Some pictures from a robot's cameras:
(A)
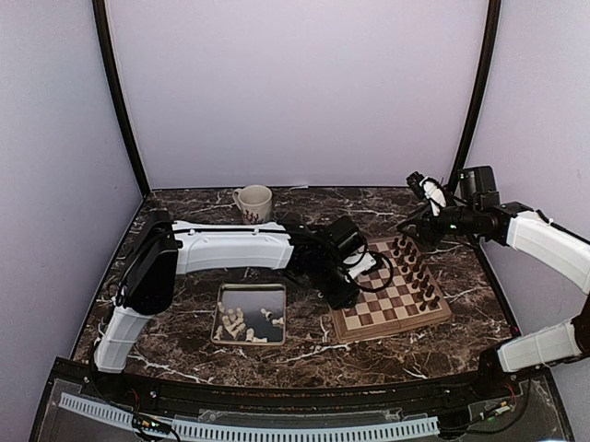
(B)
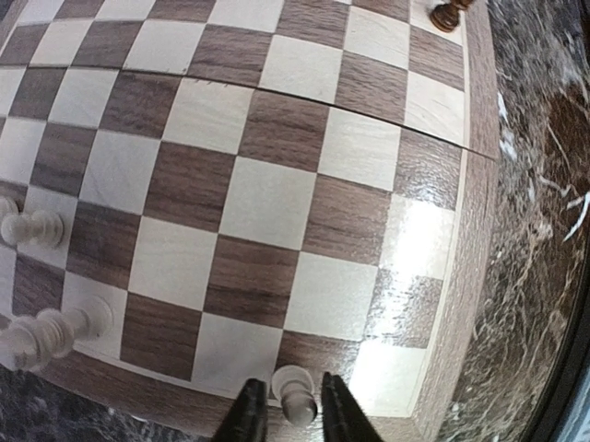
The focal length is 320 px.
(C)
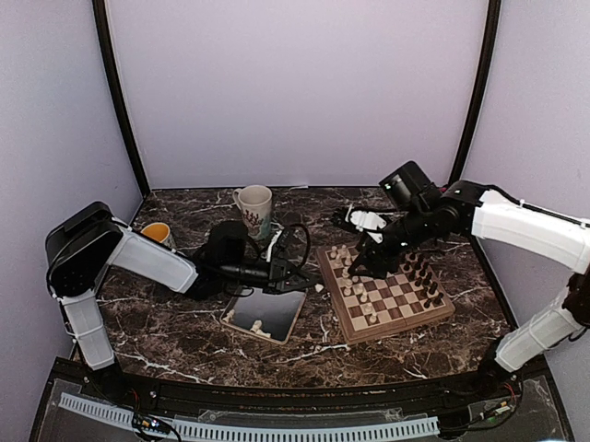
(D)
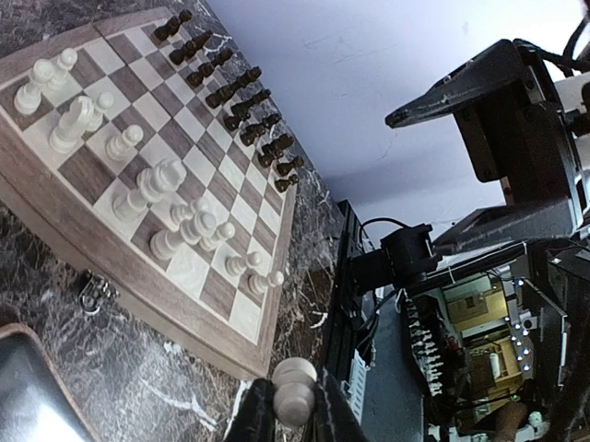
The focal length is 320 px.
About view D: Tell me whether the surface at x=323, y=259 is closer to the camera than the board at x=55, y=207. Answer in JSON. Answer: {"answer": false}
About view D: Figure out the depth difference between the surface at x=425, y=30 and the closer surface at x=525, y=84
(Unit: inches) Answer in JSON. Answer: {"answer_in": 14.2}
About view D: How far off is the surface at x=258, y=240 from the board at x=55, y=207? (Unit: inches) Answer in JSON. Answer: {"answer_in": 7.2}
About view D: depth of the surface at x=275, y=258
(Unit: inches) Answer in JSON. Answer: {"answer_in": 12.0}
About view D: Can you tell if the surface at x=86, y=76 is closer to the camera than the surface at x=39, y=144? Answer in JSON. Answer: {"answer": false}
